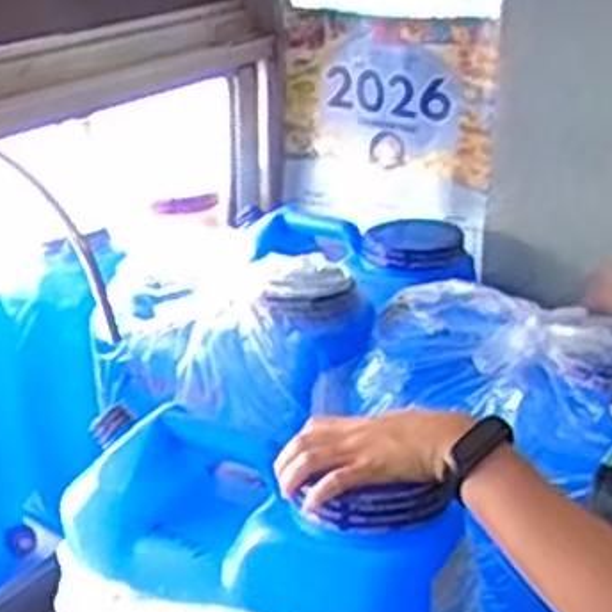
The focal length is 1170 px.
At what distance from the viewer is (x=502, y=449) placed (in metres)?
0.85

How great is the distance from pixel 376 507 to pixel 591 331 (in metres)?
0.42

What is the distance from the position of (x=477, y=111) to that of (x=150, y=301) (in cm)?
51.0

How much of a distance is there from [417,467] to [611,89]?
1.793ft

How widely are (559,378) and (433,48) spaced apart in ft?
1.94

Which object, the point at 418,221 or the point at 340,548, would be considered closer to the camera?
the point at 340,548

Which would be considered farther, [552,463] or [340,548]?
[552,463]

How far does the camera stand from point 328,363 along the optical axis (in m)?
1.30

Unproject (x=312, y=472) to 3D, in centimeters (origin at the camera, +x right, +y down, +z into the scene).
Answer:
(0.5, 12.6, 88.0)

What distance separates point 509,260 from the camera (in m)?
1.59

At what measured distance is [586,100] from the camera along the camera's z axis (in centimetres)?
131.9

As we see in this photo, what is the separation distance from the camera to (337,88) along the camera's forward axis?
1.73 meters

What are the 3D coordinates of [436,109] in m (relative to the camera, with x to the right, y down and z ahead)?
(0.175, -0.264, 1.631)

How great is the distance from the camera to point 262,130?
1776 mm

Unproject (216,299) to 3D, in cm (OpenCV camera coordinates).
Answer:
(-10.3, -0.7, 133.1)

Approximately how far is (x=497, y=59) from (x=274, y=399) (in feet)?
1.75

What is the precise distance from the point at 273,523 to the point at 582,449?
0.37m

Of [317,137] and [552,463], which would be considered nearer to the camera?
[552,463]

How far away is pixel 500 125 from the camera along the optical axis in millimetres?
1562

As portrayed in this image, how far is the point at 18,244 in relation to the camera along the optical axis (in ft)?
4.99

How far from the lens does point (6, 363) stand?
57.10 inches

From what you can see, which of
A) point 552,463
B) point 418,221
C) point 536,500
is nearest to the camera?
point 536,500

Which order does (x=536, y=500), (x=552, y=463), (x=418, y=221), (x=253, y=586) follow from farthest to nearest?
(x=418, y=221) → (x=552, y=463) → (x=253, y=586) → (x=536, y=500)
